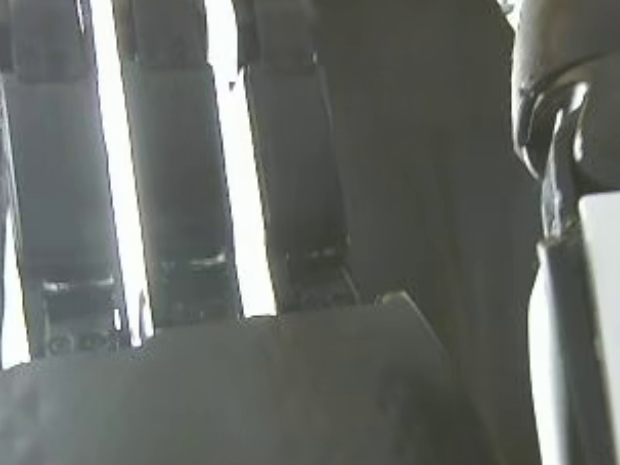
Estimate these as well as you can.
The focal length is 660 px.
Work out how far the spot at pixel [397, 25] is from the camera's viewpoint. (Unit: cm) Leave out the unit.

84.5

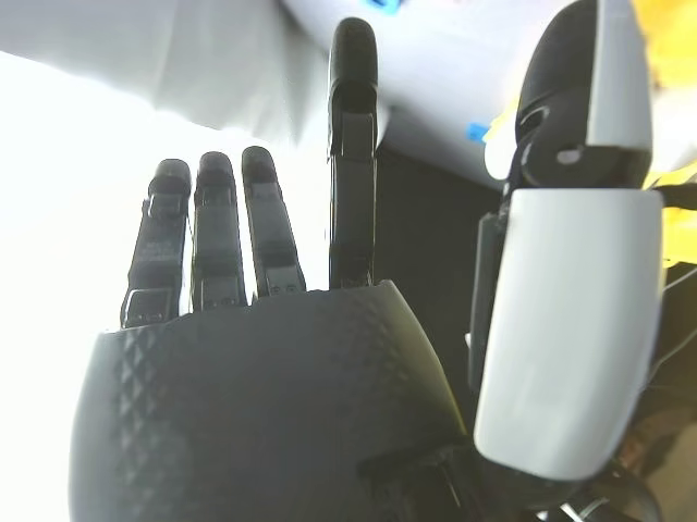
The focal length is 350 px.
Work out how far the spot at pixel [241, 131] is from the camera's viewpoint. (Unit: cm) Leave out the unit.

36.5

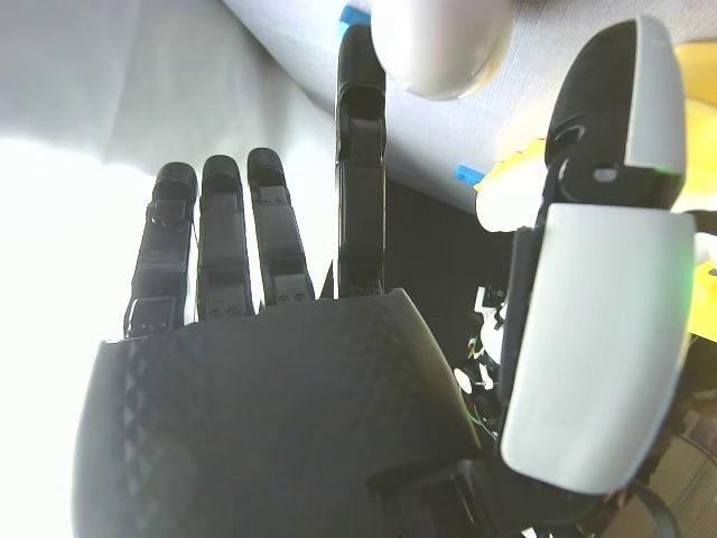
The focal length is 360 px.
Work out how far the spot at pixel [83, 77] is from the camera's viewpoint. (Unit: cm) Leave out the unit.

21.0

